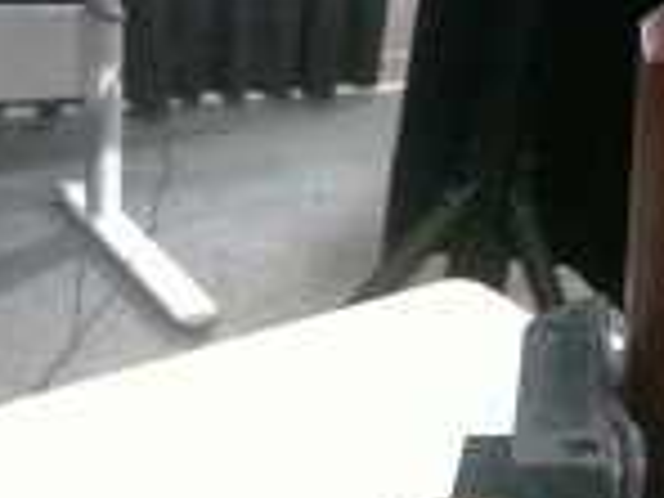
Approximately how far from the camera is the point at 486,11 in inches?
58.31

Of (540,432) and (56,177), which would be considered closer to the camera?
(540,432)

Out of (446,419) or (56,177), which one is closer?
(446,419)

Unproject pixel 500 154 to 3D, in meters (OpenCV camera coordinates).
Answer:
(0.258, -0.145, 1.497)

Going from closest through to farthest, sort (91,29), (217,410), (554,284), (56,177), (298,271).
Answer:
(217,410)
(554,284)
(91,29)
(298,271)
(56,177)

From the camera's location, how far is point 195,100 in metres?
2.502

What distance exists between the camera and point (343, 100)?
2.703 meters

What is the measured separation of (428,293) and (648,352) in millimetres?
559

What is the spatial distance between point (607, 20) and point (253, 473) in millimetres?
1068

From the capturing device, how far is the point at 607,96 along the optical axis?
1.359 meters

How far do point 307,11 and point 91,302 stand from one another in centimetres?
111.9

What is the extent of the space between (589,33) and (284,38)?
4.175 ft

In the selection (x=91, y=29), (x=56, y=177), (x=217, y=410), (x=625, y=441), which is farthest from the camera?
(x=56, y=177)

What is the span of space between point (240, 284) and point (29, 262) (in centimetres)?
34.0

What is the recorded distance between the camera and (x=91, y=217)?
1880 millimetres

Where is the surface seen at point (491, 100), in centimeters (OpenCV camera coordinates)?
(24.4, -22.5, 150.1)

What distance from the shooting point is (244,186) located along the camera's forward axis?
2.184 m

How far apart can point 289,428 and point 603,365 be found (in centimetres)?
39.9

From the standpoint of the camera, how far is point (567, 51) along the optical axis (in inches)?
55.52

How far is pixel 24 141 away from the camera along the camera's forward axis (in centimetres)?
222.2

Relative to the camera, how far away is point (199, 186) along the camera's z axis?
2.155 meters

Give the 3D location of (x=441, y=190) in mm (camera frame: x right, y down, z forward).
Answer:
(184, -96, 1630)

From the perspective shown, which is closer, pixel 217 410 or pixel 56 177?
pixel 217 410
